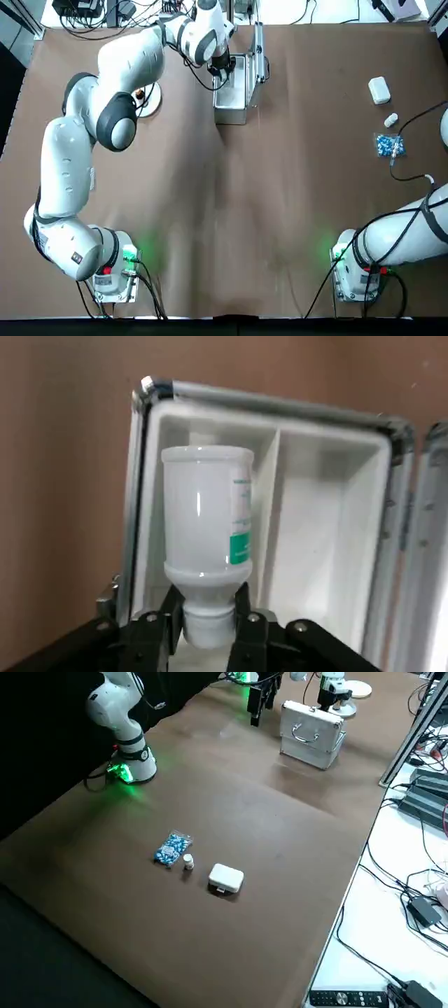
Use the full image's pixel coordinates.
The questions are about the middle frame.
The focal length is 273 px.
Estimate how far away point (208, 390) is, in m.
0.138
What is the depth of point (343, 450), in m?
0.176
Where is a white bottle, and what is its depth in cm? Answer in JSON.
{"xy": [204, 504], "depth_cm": 12.3}
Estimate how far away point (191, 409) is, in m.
0.139
